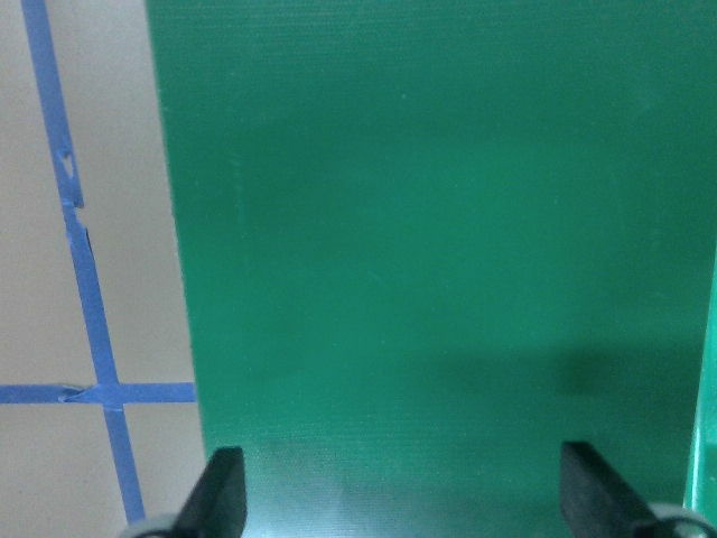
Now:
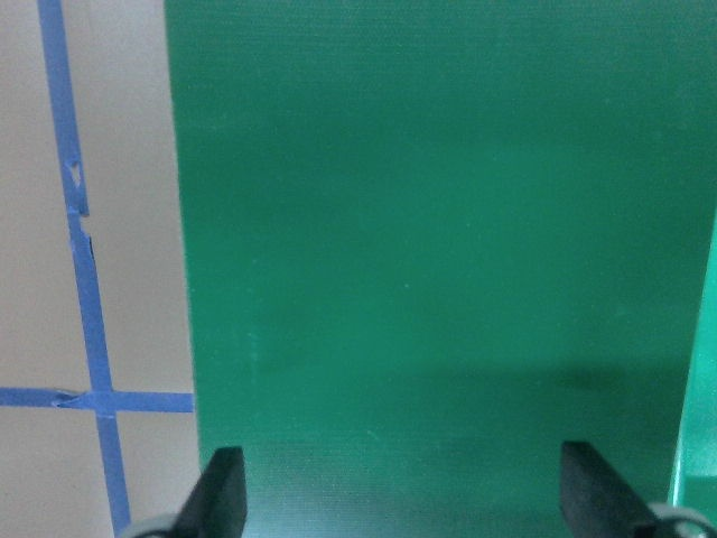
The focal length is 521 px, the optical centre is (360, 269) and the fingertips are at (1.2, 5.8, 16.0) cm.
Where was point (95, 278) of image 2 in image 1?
[94, 270]
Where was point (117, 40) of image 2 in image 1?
[101, 24]
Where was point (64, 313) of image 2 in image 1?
[65, 307]
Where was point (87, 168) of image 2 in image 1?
[80, 160]
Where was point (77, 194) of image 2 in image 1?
[71, 185]
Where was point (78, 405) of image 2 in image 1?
[85, 399]
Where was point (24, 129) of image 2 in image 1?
[13, 122]
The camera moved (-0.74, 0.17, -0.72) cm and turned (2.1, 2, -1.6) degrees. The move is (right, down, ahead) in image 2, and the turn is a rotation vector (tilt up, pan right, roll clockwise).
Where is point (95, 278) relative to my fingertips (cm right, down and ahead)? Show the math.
Same point in image 1: (94, 270)
Lens distortion: small
With the camera's turn undone = (94, 270) rotated by (-2.1, -2, 1.6) degrees = (70, 281)
Parallax in x = 70 - 95 = -25 px
Pixels from centre = 70 - 360 = -290 px
Depth = (focal length · move right - pixels from centre · move ahead) / parallax = (521 · (-0.74) - (-290) · (-0.72)) / (-25) = (-385.54 - 208.8) / (-25) = -594.34 / (-25) = 23.8 cm
Right of the camera = (x - centre x) · depth / focal length = (95 - 360) · 23.8 / 521 = -12.1 cm
Down from the camera = (y - centre y) · depth / focal length = (278 - 269) · 23.8 / 521 = 0.4 cm
Offset = (right, down, depth) - fingertips = (-12.1, 0.4, 23.8) - (1.2, 5.8, 16.0) = (-13.3, -5.4, 7.8) cm
Is that point where the fingertips would close? no
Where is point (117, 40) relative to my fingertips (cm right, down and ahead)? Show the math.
Same point in image 1: (101, 24)
Lens distortion: small
With the camera's turn undone = (101, 24) rotated by (-2.1, -2, 1.6) degrees = (89, 35)
Parallax in x = 89 - 117 = -28 px
Pixels from centre = 89 - 360 = -271 px
Depth = (focal length · move right - pixels from centre · move ahead) / parallax = (521 · (-0.74) - (-271) · (-0.72)) / (-28) = (-385.54 - 195.12) / (-28) = -580.66 / (-28) = 20.7 cm
Right of the camera = (x - centre x) · depth / focal length = (117 - 360) · 20.7 / 521 = -9.7 cm
Down from the camera = (y - centre y) · depth / focal length = (40 - 269) · 20.7 / 521 = -9.1 cm
Offset = (right, down, depth) - fingertips = (-9.7, -9.1, 20.7) - (1.2, 5.8, 16.0) = (-10.9, -14.9, 4.7) cm
Is that point where the fingertips would close? no
